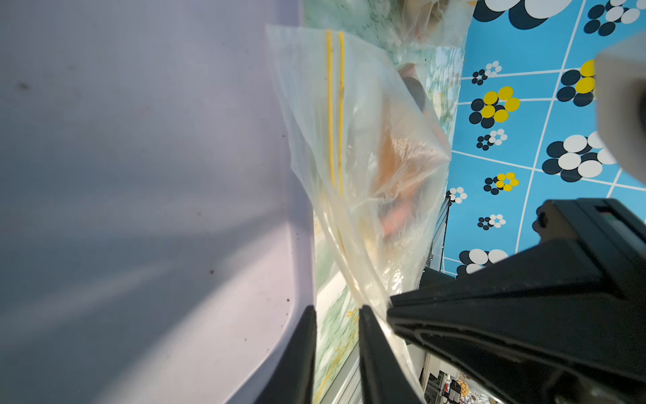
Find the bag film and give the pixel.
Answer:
(349,122)

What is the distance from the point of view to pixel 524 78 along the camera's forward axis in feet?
1.673

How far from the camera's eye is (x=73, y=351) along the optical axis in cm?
6.6

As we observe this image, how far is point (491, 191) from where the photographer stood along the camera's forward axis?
0.605m

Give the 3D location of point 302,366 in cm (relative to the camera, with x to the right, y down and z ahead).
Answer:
(-0.9, 4.7, 6.4)

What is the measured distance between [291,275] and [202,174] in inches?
3.23

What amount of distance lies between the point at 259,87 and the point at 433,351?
14.2 centimetres

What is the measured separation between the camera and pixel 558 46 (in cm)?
46.7

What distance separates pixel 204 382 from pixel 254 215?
0.075m

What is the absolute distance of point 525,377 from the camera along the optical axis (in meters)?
0.102

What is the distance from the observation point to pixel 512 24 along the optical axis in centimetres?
49.8

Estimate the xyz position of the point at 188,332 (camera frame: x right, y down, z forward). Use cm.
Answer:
(-6.0, 5.5, 9.3)

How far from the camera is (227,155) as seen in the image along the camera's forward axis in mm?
92

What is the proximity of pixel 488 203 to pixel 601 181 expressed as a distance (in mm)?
209

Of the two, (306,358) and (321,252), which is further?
(321,252)

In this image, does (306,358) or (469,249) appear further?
(469,249)

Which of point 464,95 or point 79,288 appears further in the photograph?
point 464,95

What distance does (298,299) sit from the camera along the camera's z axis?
0.151 m
